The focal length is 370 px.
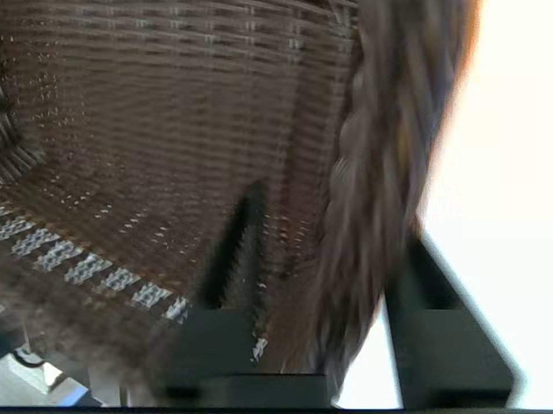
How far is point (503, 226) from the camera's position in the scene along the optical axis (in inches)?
9.31

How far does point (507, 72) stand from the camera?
0.686ft

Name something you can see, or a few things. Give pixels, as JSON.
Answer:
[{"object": "dark basket", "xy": [110, 115]}]

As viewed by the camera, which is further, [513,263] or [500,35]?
[513,263]

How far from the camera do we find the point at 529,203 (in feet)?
0.741

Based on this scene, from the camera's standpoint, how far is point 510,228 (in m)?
0.235

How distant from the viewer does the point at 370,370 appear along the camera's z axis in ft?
1.026

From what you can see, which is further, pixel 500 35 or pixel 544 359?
pixel 544 359

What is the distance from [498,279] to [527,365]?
7.0 centimetres

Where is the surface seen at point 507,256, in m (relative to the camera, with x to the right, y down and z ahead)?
(0.151, 0.032, 0.242)

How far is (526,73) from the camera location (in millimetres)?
206

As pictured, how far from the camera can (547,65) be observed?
7.90 inches

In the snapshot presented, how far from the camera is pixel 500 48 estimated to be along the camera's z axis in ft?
0.678

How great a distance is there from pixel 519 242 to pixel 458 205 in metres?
0.044

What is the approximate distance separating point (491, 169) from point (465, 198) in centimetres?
2.4

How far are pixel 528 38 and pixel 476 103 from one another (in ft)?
0.131

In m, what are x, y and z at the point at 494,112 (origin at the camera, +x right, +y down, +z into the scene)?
(0.129, -0.056, 0.218)
